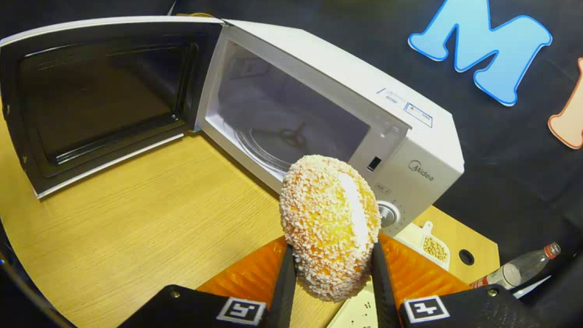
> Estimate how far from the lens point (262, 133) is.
46.9 cm
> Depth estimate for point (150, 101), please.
34.2 cm
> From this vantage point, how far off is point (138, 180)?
34.2 cm
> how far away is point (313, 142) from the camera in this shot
50.3 cm
